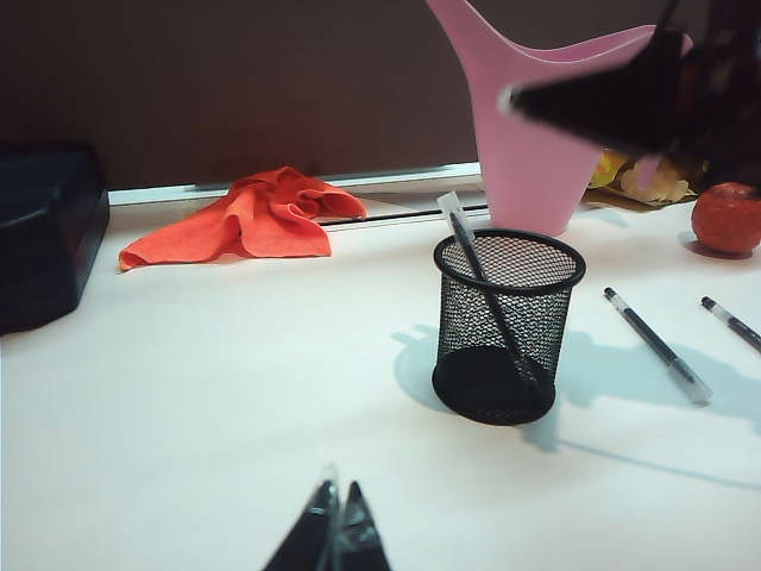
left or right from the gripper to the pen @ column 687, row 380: Right
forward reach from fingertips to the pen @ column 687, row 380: 23.5 centimetres
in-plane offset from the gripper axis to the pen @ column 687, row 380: 21.2 centimetres right, 15.9 centimetres down
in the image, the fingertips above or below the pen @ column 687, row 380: Below
